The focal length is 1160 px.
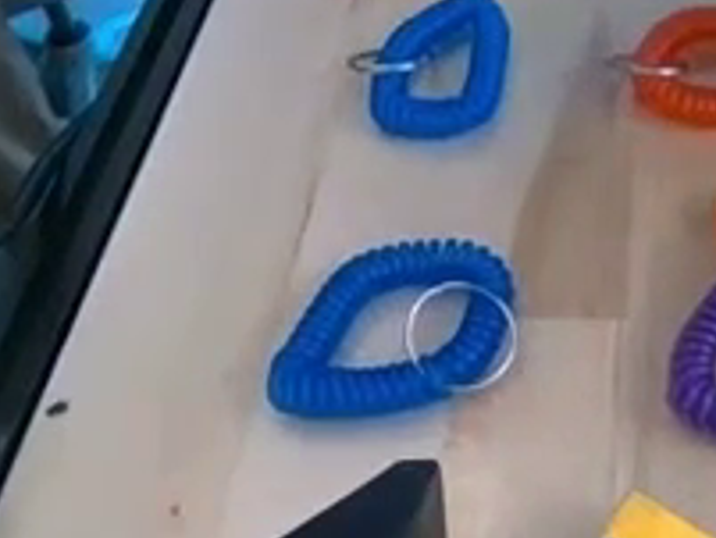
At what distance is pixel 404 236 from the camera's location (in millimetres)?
293

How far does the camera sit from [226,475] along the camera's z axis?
257mm

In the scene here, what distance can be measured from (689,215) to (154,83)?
6.42 inches

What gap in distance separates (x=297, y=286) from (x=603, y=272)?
0.07m

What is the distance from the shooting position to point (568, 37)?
1.093 feet

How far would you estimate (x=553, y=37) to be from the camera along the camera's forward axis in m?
0.33

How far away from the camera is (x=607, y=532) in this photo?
211 mm

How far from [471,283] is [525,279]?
1.4cm

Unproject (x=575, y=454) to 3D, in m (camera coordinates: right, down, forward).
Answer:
(0.046, 0.039, 0.239)

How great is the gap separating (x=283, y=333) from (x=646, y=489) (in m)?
0.10

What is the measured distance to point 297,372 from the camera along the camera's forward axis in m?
0.26

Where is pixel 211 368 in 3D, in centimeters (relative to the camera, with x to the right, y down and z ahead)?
(-3.2, 2.3, 27.8)

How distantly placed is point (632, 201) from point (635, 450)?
2.91 inches

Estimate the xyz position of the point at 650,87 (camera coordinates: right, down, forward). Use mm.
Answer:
(78, -49, 302)

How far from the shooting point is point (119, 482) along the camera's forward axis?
10.30 inches

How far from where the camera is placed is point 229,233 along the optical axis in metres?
0.31

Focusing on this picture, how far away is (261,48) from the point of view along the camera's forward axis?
0.36 metres

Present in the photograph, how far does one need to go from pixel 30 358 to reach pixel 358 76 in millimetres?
118
